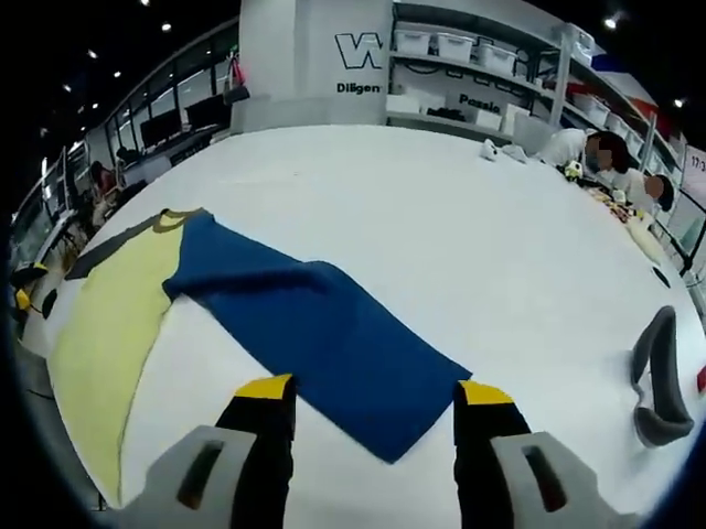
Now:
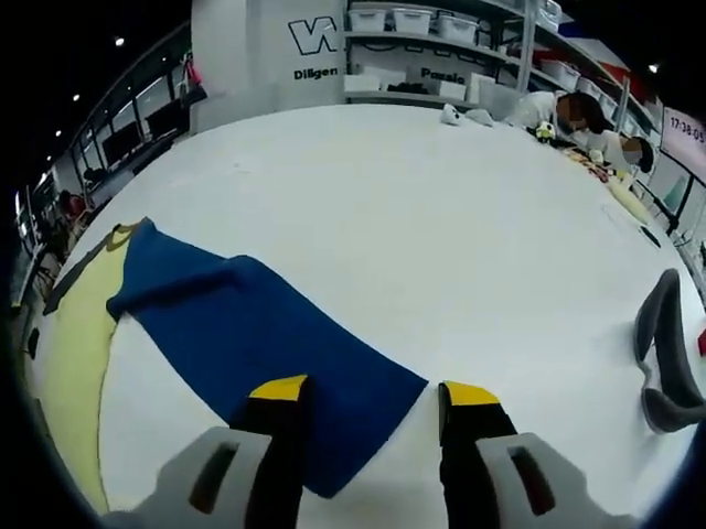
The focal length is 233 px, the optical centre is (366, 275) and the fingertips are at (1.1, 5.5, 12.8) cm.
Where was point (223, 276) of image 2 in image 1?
[298, 276]
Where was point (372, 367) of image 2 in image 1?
[430, 365]
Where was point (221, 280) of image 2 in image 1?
[295, 280]
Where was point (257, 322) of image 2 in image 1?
[334, 320]
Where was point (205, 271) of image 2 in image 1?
[277, 269]
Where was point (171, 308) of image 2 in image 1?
[238, 298]
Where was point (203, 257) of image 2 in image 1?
[273, 255]
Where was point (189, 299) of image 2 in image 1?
[261, 291]
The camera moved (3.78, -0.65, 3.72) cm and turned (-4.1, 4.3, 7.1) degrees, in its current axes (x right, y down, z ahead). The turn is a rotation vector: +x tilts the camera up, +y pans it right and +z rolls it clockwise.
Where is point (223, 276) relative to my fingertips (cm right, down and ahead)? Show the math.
Match in image 1: (298, 276)
Lens distortion: too large to triangulate
Estimated depth ≈ 16.1 cm
Right of the camera ≈ -11.4 cm
Down from the camera ≈ 0.0 cm
Offset = (right, down, depth) − fingertips = (-11.4, 0.0, 16.1) − (1.1, 5.5, 12.8) = (-12.5, -5.5, 3.3) cm
Is that point where the fingertips would close? no
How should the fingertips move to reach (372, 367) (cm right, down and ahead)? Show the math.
Match in image 1: (430, 365)
Lens distortion: too large to triangulate
Estimated depth ≈ 12.7 cm
Right of the camera ≈ 0.4 cm
Down from the camera ≈ 5.3 cm
Offset = (right, down, depth) − fingertips = (0.4, 5.3, 12.7) − (1.1, 5.5, 12.8) = (-0.7, -0.2, -0.1) cm
Is that point where the fingertips would close? yes
